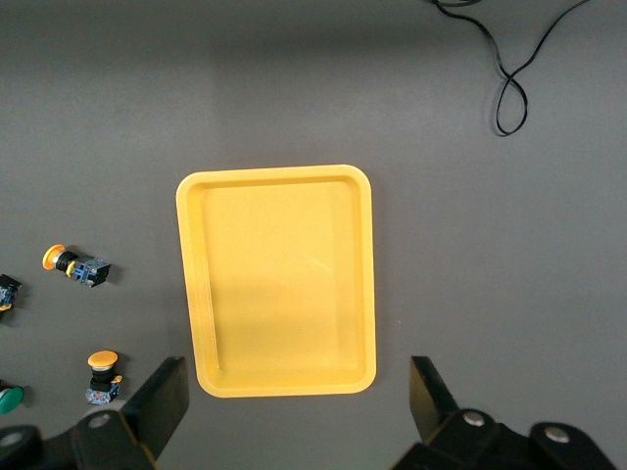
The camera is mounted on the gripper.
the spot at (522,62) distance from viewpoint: 50.0 centimetres
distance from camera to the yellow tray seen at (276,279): 56.0 centimetres
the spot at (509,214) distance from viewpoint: 53.5 centimetres
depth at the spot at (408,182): 53.2 centimetres
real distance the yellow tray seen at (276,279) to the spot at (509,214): 34.7 centimetres
